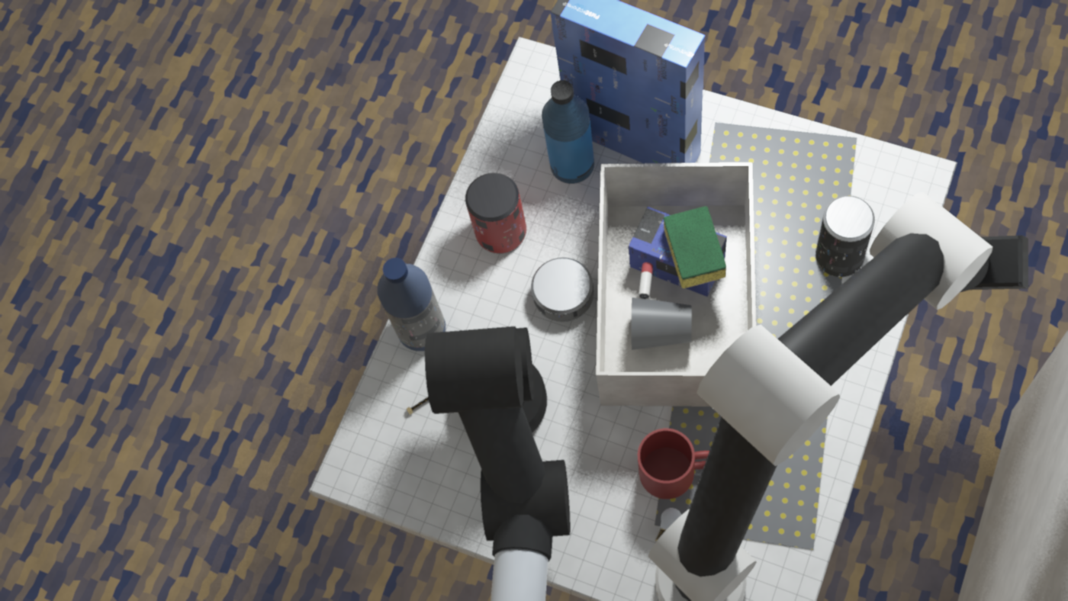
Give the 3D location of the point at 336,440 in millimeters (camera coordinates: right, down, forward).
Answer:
(-267, 189, 1878)

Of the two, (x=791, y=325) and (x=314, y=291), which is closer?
(x=791, y=325)

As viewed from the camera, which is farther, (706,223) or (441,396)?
(706,223)

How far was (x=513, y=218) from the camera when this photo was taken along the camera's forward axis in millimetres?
1886

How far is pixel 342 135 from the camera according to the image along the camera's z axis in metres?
3.06

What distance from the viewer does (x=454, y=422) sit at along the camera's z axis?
187.2 cm

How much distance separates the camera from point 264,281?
294.1cm

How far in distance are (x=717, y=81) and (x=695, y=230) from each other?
1271 millimetres

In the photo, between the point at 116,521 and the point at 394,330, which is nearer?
the point at 394,330

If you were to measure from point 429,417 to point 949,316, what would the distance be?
1.32m

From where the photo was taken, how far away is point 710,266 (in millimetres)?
1809

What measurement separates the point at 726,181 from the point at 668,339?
0.771ft

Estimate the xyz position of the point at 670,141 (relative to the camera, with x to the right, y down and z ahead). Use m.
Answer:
(0.186, -0.216, 1.896)

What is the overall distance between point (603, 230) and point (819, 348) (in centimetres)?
63.3

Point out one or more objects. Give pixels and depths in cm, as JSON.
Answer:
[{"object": "battery", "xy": [645, 280], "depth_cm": 185.9}, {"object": "can", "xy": [496, 213], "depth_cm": 186.6}]

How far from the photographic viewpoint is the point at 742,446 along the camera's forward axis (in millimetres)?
1277

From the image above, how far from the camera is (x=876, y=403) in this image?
5.995ft

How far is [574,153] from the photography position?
1.92 m
